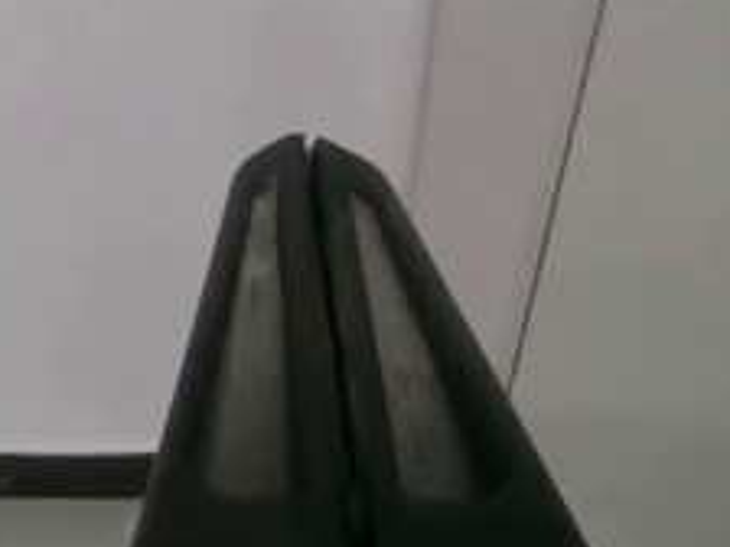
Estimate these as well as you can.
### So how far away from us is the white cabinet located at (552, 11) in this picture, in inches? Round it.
About 17 inches.

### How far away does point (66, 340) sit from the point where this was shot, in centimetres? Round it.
About 83 centimetres.

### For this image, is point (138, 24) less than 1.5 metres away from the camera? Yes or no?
Yes.

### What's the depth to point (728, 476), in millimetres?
About 610 millimetres.

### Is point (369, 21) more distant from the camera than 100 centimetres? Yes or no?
No.

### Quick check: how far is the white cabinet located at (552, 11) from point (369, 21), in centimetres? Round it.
About 26 centimetres.

